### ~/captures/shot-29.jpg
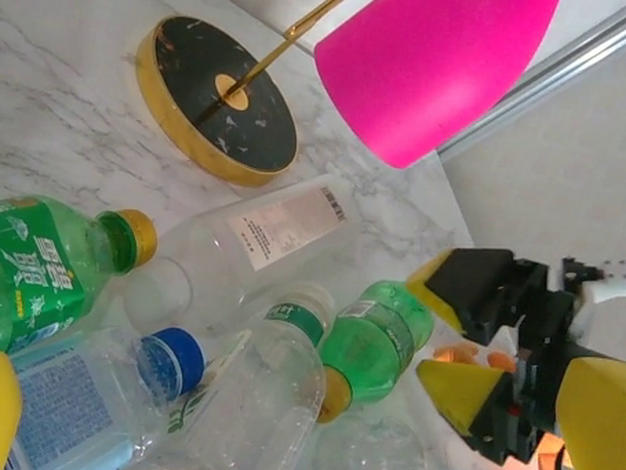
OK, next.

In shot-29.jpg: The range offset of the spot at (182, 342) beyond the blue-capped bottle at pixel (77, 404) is 7 centimetres.
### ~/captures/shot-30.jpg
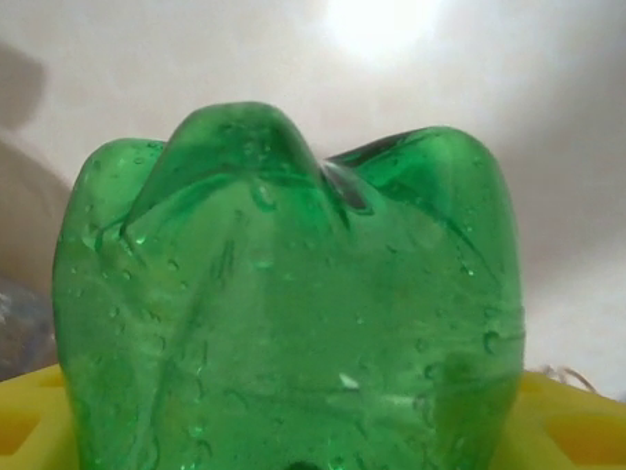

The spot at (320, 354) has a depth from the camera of 7 centimetres.
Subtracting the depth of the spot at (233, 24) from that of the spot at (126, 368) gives -30 centimetres.
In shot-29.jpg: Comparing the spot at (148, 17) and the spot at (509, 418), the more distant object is the spot at (148, 17).
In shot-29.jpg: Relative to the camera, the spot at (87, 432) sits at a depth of 19 centimetres.
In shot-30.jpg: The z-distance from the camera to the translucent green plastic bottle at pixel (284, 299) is 7 centimetres.
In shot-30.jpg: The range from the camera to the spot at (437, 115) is 44 centimetres.
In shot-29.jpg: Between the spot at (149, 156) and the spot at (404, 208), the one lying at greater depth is the spot at (404, 208).
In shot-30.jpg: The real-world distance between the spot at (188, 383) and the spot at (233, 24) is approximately 35 centimetres.
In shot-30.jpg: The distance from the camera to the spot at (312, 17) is 37 centimetres.
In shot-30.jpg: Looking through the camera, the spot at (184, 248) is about 7 centimetres away.
